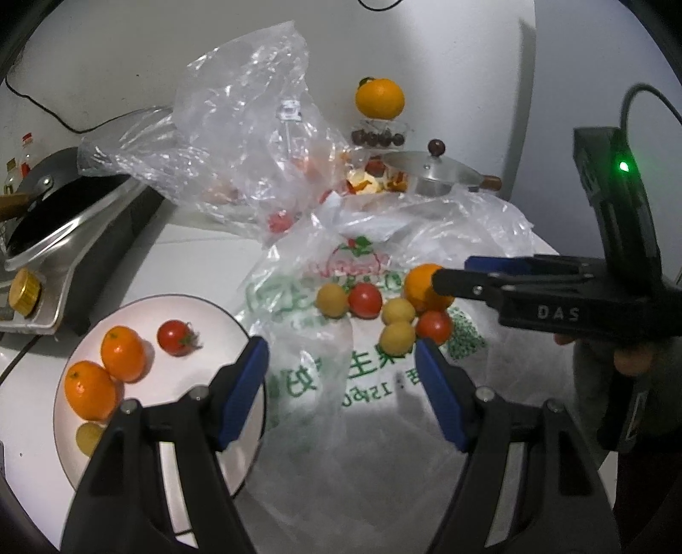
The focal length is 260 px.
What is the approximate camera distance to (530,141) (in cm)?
42.9

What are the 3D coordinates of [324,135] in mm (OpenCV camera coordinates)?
(-19, -180, 303)

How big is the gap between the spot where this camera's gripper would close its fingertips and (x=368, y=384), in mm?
57

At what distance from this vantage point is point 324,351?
18.4 cm

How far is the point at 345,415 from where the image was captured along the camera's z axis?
147 mm

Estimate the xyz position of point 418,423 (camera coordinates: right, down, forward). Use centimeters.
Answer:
(5.1, 9.5, 14.3)

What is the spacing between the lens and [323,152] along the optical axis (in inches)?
11.97

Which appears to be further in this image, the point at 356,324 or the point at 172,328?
the point at 356,324

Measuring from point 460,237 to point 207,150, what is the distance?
0.910 ft

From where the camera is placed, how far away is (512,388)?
156mm

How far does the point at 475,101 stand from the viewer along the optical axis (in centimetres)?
55.4

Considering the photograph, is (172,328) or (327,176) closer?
(172,328)

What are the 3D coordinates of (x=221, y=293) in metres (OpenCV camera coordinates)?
(-0.111, 0.018, 0.228)

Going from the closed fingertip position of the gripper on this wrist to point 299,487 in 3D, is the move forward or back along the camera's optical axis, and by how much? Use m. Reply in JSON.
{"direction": "back", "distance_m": 0.024}

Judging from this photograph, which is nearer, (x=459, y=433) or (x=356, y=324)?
(x=459, y=433)

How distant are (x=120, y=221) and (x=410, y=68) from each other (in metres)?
0.664

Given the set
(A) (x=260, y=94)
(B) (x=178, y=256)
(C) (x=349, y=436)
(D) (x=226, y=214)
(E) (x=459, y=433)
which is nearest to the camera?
(E) (x=459, y=433)

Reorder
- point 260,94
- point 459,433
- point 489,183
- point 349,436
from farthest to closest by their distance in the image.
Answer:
point 489,183
point 260,94
point 349,436
point 459,433

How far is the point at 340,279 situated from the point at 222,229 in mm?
190

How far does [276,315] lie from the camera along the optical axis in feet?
0.644

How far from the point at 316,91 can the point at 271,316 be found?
0.513m

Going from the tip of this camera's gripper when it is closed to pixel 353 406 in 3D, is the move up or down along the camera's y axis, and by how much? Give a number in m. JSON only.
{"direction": "down", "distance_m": 0.050}

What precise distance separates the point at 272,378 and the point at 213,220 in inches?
10.55

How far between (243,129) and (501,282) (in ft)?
0.919

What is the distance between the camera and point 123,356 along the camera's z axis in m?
0.125

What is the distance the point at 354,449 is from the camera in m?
0.128

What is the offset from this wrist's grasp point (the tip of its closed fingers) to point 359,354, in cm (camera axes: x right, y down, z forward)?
(1.6, 2.4, 5.6)
